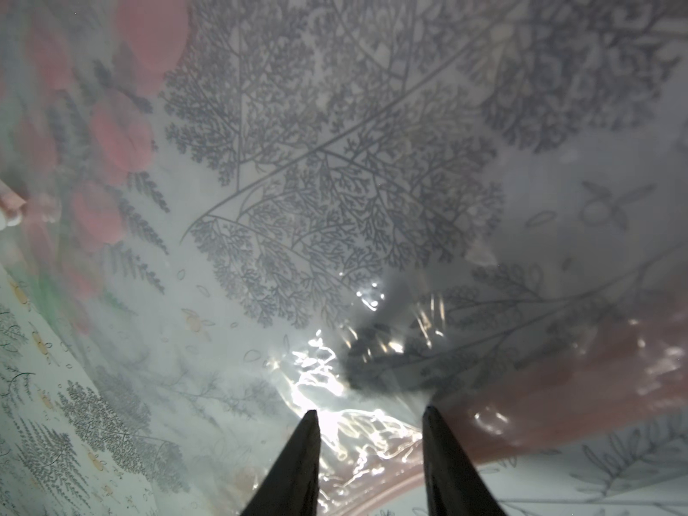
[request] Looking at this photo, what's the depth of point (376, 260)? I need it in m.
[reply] The depth is 0.087 meters.
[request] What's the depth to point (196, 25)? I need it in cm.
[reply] Looks like 9.2 centimeters.
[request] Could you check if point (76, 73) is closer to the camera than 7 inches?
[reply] yes
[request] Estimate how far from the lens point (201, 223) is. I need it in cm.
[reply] That's 11.5 centimeters.
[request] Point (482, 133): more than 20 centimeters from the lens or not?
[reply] no
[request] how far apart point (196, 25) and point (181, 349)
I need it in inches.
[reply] Roughly 4.9 inches in a straight line.
